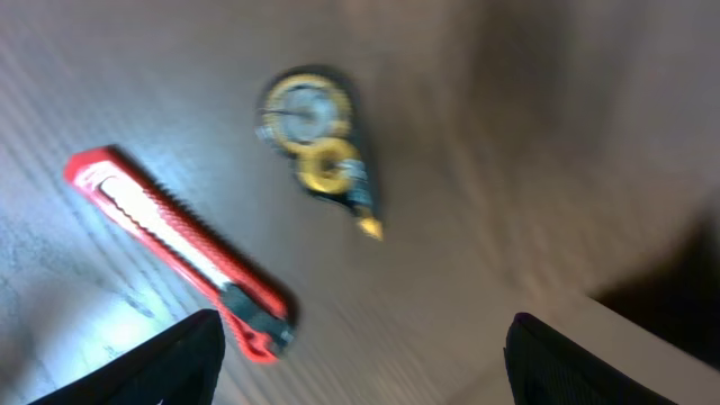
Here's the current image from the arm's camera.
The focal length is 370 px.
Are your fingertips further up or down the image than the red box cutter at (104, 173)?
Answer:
Down
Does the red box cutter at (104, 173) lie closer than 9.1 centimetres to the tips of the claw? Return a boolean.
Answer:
False
